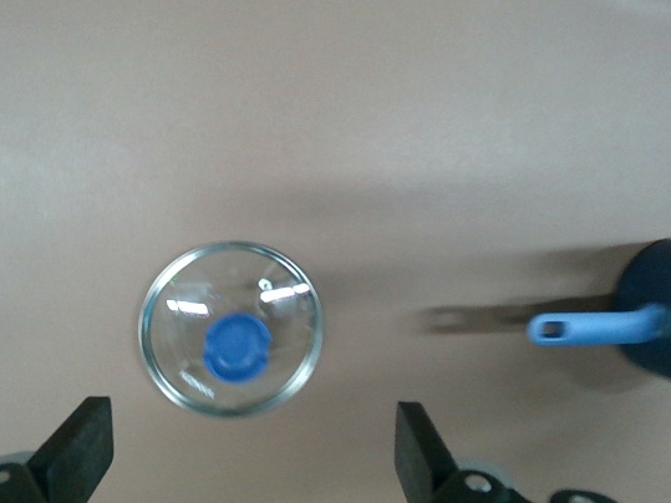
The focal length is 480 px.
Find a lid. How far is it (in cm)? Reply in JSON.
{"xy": [229, 334], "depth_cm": 41.1}
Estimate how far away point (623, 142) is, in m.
0.526
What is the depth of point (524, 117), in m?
0.501
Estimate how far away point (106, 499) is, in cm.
46.0
